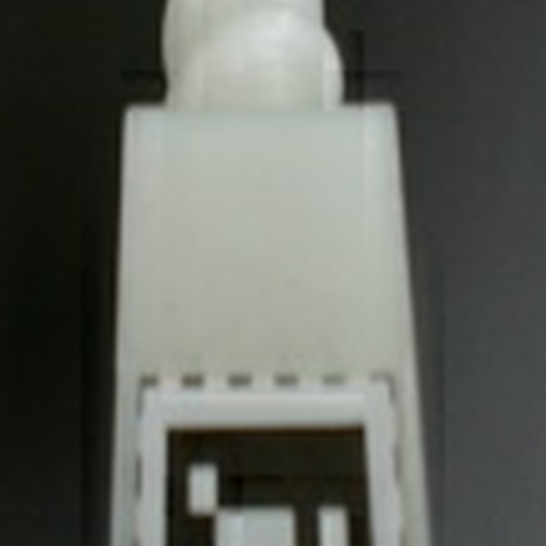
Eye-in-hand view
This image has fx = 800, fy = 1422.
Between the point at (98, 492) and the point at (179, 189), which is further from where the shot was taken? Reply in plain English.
The more distant is the point at (98, 492).
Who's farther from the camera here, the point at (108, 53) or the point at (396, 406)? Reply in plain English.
My answer is the point at (108, 53).
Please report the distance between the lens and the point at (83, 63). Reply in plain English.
It's about 0.166 meters away.
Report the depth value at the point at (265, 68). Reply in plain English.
About 0.091 meters from the camera.
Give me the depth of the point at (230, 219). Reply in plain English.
0.084 meters or so.
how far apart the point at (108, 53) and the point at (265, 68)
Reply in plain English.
Just about 0.085 meters.
